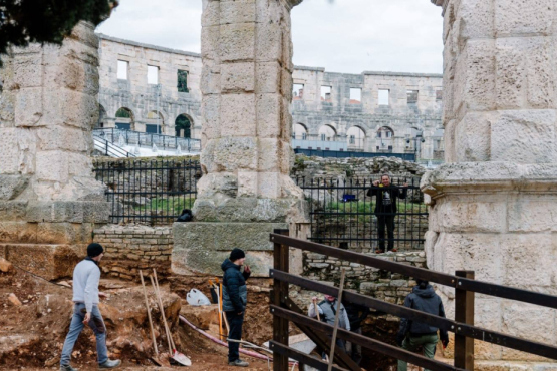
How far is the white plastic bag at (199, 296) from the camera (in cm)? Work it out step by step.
Endpoints: (185, 299), (209, 299)
Physical span ≈ 33.2 cm
Span in the image = 209 - 185 = 24 px
Focal length ≈ 610 px
Depth = focal length × physical span / span in the image = 610 × 33.2 / 24 = 843.8 cm
